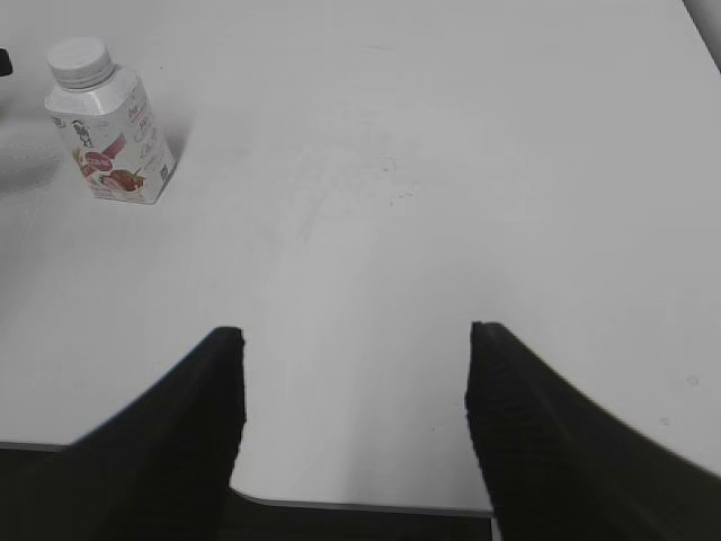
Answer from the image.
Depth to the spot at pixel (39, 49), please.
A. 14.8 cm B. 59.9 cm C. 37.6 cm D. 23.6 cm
B
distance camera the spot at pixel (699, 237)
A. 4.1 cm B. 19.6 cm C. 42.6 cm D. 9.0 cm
C
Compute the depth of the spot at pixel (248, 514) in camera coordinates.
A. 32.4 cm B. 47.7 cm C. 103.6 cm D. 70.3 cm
A
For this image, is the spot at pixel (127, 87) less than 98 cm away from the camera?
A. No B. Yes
B
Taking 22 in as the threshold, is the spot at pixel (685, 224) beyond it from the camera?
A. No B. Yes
A
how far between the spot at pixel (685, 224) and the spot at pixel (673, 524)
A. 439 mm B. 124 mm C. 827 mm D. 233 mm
A
